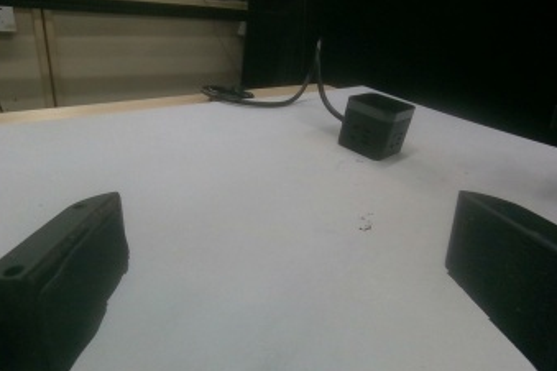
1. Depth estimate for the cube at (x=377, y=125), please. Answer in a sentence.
Seen from the camera, the cube at (x=377, y=125) lies at a depth of 38 centimetres.
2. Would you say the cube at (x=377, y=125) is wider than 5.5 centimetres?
Yes
